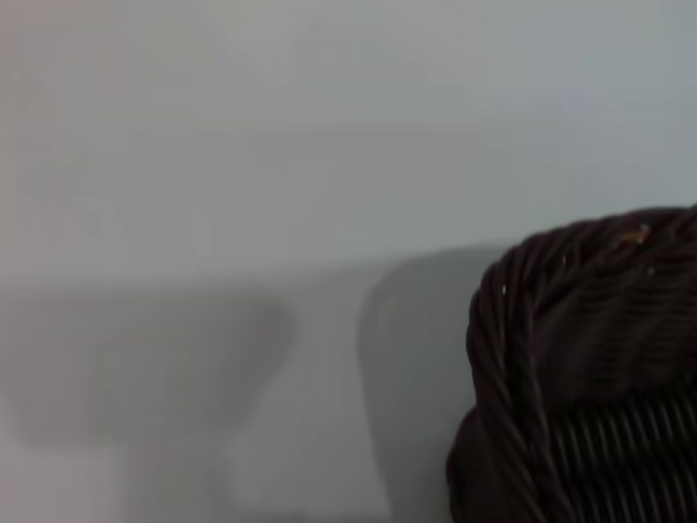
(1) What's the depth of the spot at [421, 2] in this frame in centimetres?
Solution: 45.6 cm
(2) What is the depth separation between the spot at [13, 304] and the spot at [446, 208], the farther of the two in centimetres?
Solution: 6.1 cm
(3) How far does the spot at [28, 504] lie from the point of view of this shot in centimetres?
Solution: 31.8 cm
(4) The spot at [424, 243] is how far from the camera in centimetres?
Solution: 39.7 cm
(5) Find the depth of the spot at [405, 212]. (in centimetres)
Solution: 40.1 cm
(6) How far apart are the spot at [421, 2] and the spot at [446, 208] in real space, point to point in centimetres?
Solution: 12.0 cm
